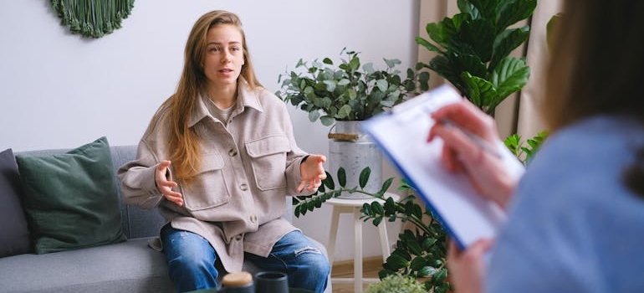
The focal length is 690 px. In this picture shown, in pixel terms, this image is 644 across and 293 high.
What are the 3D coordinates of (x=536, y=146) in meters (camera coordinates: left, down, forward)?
(-0.72, 0.00, 2.30)

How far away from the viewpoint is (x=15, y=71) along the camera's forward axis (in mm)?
2592

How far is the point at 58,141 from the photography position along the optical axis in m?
2.71

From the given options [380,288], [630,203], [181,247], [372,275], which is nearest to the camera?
[630,203]

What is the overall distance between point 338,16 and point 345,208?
0.95m

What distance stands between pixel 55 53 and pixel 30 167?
1.90 ft

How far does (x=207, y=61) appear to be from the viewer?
2.34 meters

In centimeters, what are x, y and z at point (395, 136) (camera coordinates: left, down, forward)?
(-8, -1, 74)

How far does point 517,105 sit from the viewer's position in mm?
2994

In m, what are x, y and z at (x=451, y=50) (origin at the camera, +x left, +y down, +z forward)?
(-0.52, -0.38, 2.76)

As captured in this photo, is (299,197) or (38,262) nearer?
(38,262)

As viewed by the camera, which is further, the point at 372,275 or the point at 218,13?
the point at 372,275

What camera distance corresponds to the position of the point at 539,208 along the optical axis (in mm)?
459

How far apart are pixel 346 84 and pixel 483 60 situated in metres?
0.56

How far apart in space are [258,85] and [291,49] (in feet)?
2.37

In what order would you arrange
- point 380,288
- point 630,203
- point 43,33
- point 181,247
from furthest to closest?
point 43,33 → point 181,247 → point 380,288 → point 630,203

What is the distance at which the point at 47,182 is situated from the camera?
7.46 feet

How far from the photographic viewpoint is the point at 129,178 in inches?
87.3

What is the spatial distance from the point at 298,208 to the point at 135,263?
649mm

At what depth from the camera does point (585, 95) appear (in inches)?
19.6

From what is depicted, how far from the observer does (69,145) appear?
8.99 feet

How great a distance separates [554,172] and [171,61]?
259 cm
